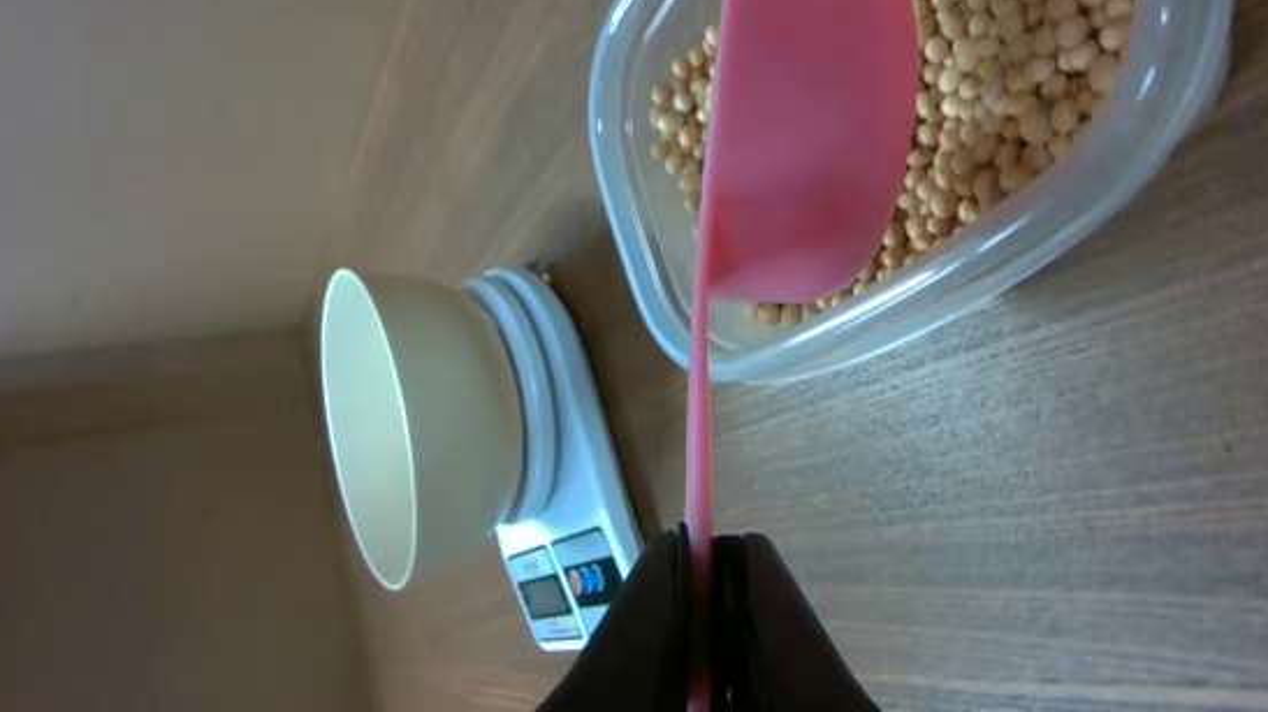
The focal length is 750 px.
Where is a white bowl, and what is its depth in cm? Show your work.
Position in the image: (413, 362)
Endpoints: (402, 279), (446, 558)
Span in the image = √((446 - 402)² + (558 - 279)²) = 282 px
True span ≈ 13.5 cm
Depth = focal length × true span / span in the image = 750 × 13.5 / 282 = 35.9 cm
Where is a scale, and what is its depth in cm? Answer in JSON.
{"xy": [569, 539], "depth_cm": 39.6}
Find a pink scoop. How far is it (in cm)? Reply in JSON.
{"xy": [817, 63], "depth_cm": 11.3}
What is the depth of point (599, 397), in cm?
38.8
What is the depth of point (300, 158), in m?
0.72
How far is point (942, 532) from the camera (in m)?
0.23
